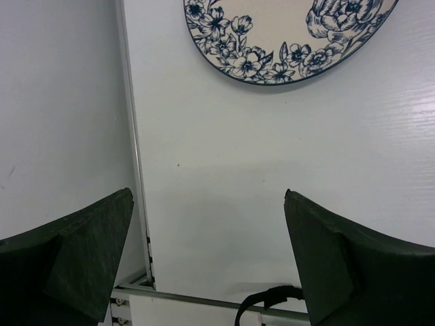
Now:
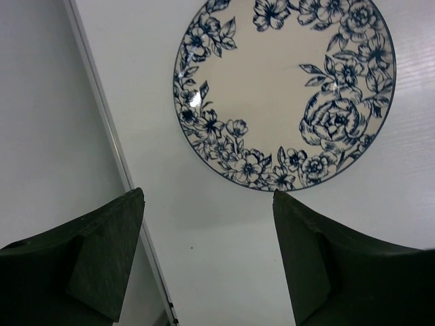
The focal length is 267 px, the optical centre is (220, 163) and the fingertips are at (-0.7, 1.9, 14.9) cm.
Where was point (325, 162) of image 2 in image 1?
[329, 53]
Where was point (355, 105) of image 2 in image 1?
out of view
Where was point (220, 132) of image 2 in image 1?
[224, 30]
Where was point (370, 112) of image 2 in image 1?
out of view
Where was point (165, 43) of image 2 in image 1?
out of view
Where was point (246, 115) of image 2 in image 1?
[253, 10]
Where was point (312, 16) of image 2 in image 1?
out of view
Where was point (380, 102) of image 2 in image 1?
out of view
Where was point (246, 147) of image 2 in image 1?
[248, 45]
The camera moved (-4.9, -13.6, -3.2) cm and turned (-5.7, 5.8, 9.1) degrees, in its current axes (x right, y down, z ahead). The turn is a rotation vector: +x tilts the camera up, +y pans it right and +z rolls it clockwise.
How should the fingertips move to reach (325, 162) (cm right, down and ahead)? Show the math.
Match in image 1: (329, 53)
Lens distortion: small
Without the rotation = (329, 53) rotated by (5.7, -5.8, -9.1) degrees = (282, 11)
Parallax in y = 11 - 162 = -151 px
Pixels from centre = 11 - 163 = -152 px
Depth = (focal length · move down - pixels from centre · move ahead) / parallax = (267 · (-13.6) - (-152) · (-3.2)) / (-151) = (-3631.2 - 486.4) / (-151) = -4117.6 / (-151) = 27.3 cm
Right of the camera = (x - centre x) · depth / focal length = (325 - 220) · 27.3 / 267 = 10.7 cm
Down from the camera = (y - centre y) · depth / focal length = (162 - 163) · 27.3 / 267 = -0.1 cm
From the fingertips = (right, down, depth) - fingertips = (10.7, -0.1, 27.3) - (-0.7, 1.9, 14.9) = (11.4, -2.0, 12.4) cm
Between the fingers? no
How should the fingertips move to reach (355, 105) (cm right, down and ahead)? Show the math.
Match in image 1: out of view, so can't triangulate
Estimated depth ≈ 25.3 cm
Right of the camera ≈ 13.0 cm
Down from the camera ≈ -5.5 cm
From the fingertips = (right, down, depth) - fingertips = (13.0, -5.5, 25.3) - (-0.7, 1.9, 14.9) = (13.7, -7.4, 10.4) cm
Between the fingers? no
